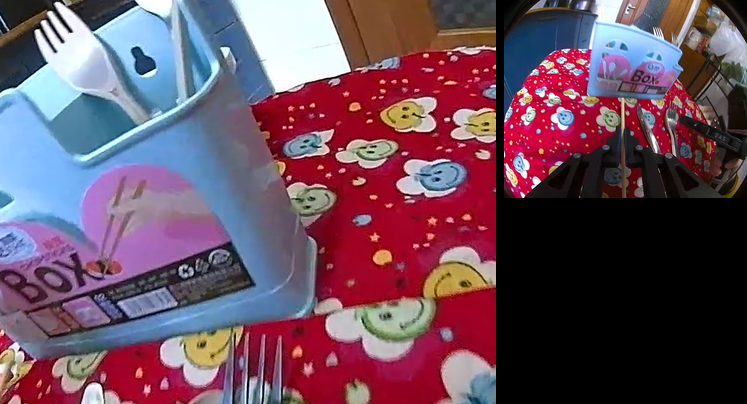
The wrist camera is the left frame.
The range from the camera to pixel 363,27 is 120.8 cm.
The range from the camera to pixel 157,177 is 14.2 cm.
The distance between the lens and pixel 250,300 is 17.2 cm.
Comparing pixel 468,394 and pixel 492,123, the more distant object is pixel 492,123.
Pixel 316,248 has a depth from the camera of 21.3 cm.
